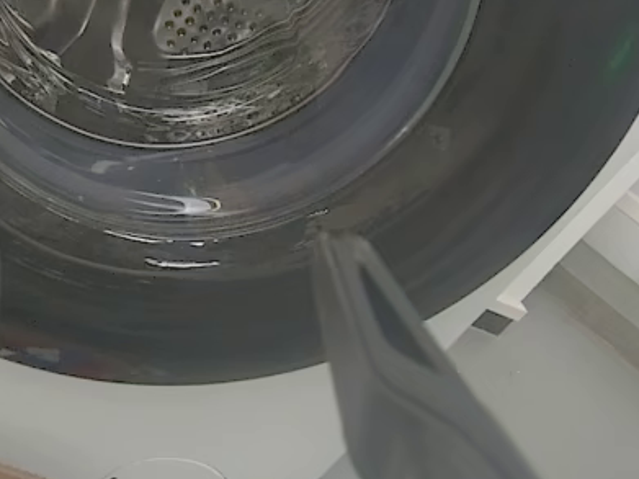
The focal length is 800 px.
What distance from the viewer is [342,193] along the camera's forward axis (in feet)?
1.65

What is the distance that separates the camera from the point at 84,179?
49.4 centimetres

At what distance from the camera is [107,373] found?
1.652 ft

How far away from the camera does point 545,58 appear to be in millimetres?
447

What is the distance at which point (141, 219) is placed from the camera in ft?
1.65

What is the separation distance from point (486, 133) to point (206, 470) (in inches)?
14.29

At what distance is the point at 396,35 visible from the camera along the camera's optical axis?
47.9cm

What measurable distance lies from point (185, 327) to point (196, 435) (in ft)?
0.53

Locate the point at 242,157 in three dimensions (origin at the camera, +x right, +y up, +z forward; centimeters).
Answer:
(-5.2, 5.4, 52.8)

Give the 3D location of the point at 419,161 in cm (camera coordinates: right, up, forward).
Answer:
(5.6, 4.6, 48.4)

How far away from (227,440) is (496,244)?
27.5cm

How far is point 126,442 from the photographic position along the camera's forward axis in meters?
0.62

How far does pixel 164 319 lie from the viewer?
49.8 centimetres

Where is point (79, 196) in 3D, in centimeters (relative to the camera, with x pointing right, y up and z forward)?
(-15.2, 2.6, 48.9)

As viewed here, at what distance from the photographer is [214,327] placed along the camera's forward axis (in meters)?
0.51

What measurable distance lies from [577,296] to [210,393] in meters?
1.48
